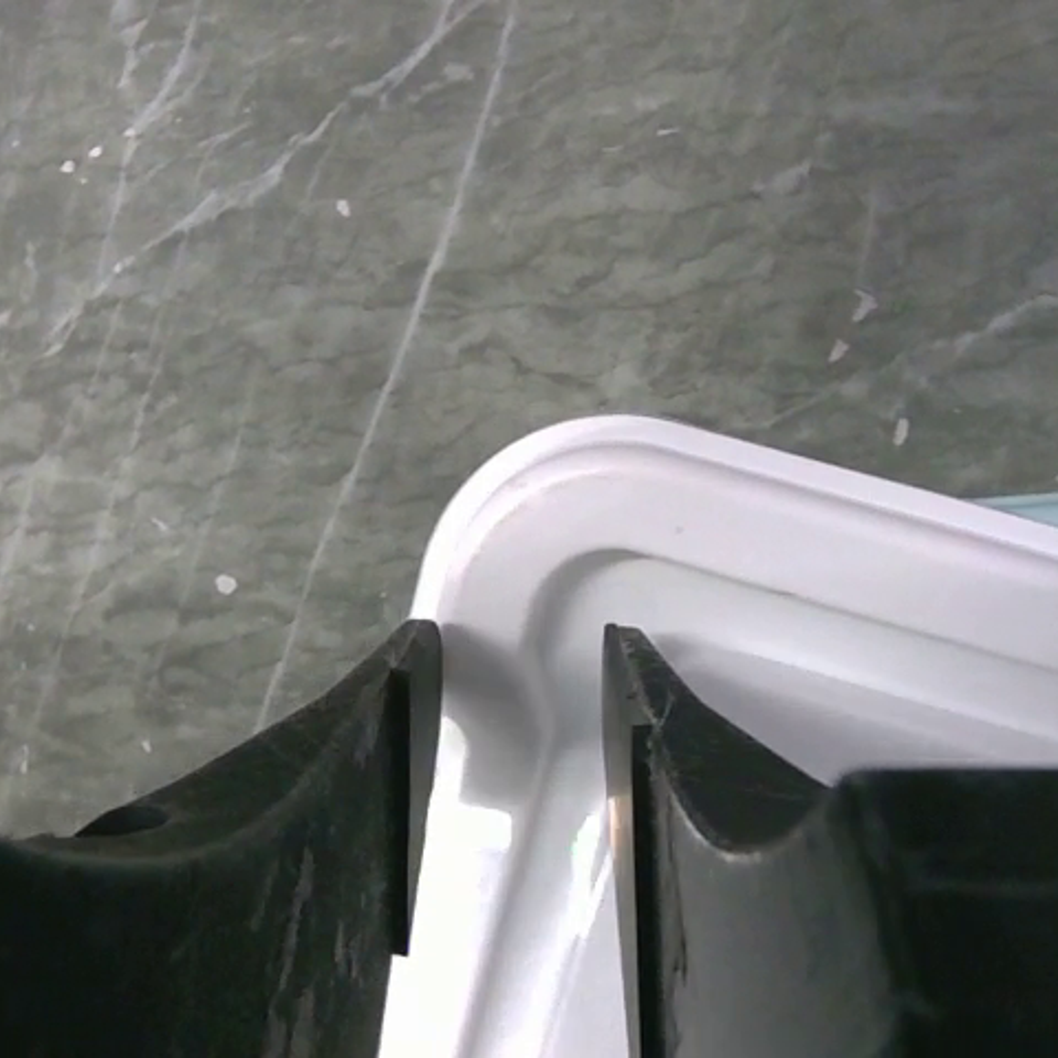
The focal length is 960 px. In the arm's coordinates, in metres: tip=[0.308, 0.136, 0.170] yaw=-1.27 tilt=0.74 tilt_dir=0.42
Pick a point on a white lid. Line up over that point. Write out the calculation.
White lid: at (909, 629)
Spot straight below the gripper: (527, 637)
Error right in the image ≈ 0.059 m
Error up in the image ≈ 0.003 m
Image right, in the arm's axes = (cos(yaw), sin(yaw)) = (cos(-1.27), sin(-1.27)) = (0.296, -0.955)
Image up, in the arm's axes = (-sin(yaw), cos(yaw)) = (0.955, 0.296)
Move = error right * image right + error up * image up = 0.059 * (0.296, -0.955) + 0.003 * (0.955, 0.296) = (0.020, -0.055) m
Target = tip + move = (0.308, 0.136) + (0.020, -0.055) = (0.328, 0.081) m
Distance to move = sqrt(0.020^2 + (-0.055)^2) = 0.059 m
Lined up already (within 0.02 m)? 0.059 >= 0.02, so no
